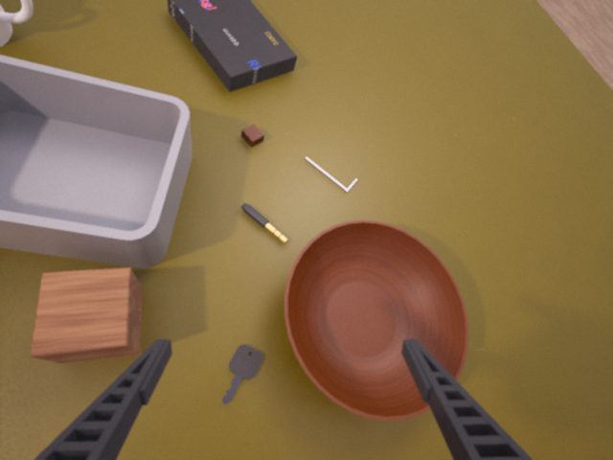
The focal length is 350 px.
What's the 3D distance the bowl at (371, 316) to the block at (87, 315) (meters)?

About 0.261 meters.

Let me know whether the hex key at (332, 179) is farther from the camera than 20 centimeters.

Yes.

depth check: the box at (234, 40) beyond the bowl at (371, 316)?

Yes.

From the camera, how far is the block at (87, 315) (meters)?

About 0.262 meters.

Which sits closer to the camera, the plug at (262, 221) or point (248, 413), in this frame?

Point (248, 413).

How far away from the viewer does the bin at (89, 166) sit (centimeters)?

About 37.0 centimeters.

